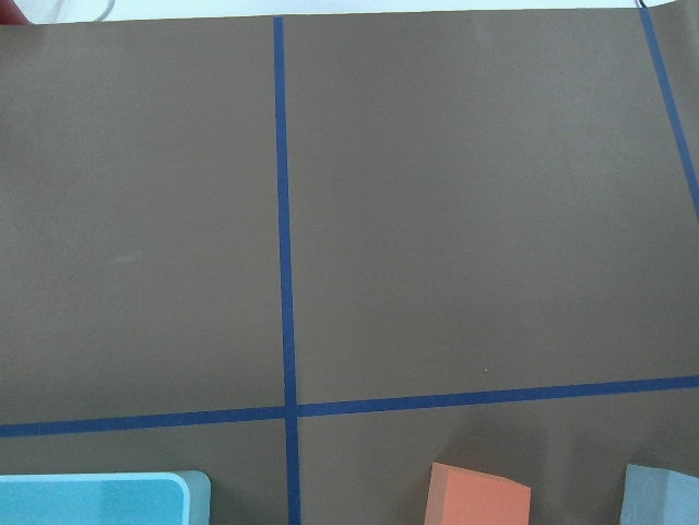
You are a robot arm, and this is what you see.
<question>From where this photo was taken, how far away is the spot at pixel (597, 222)? Use a full sentence.</question>
<answer>The image puts the spot at pixel (597, 222) at a depth of 48.2cm.</answer>
<question>From where this photo was taken, how far away is the spot at pixel (545, 50)? Use a full sentence.</question>
<answer>The image puts the spot at pixel (545, 50) at a depth of 53.3cm.</answer>
<question>From where this photo was taken, how far away is the spot at pixel (182, 323)? Use a full sentence.</question>
<answer>The image puts the spot at pixel (182, 323) at a depth of 44.1cm.</answer>
